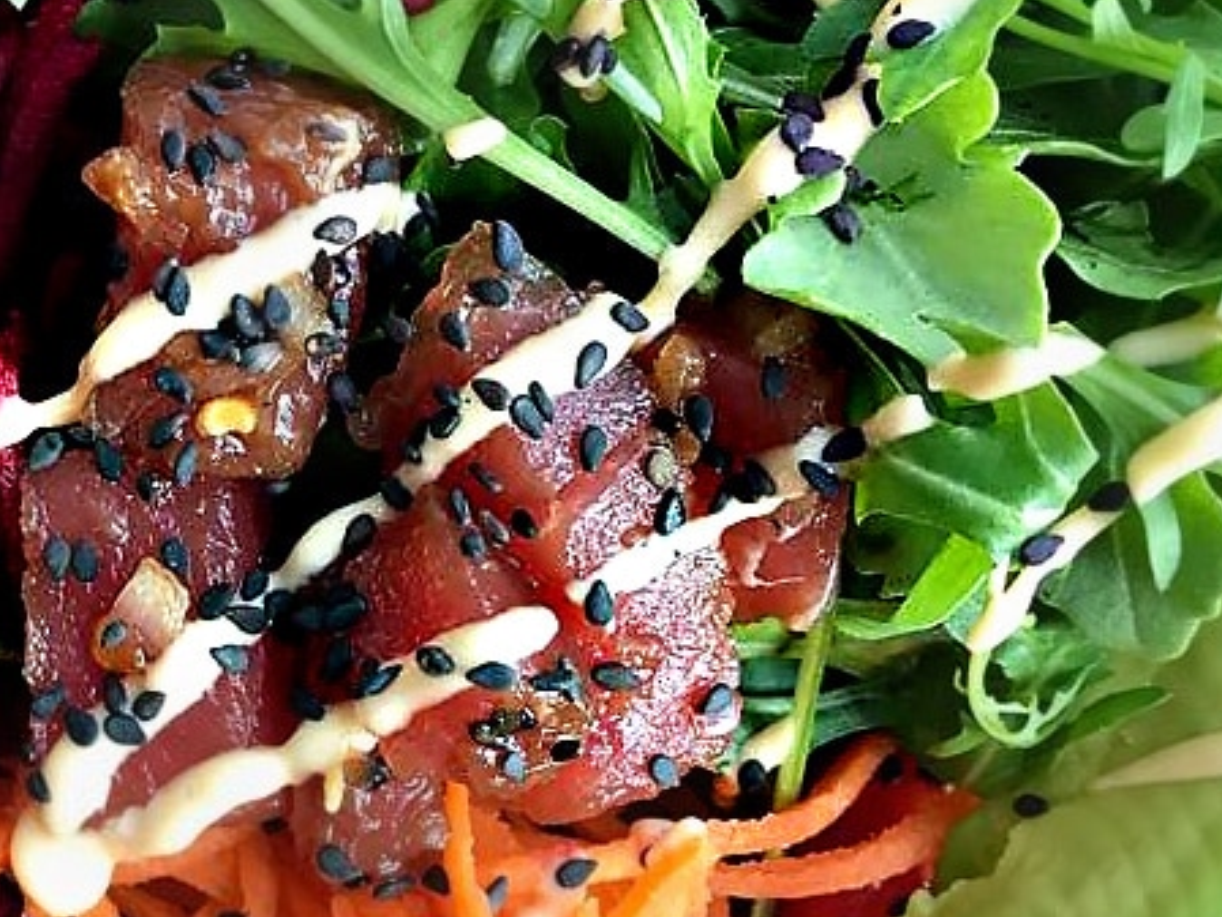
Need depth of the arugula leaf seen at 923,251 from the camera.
23.4 cm
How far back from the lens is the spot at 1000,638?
24.4 cm
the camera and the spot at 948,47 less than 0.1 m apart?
no
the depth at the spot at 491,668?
23.8 cm
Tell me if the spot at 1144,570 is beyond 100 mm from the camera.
yes
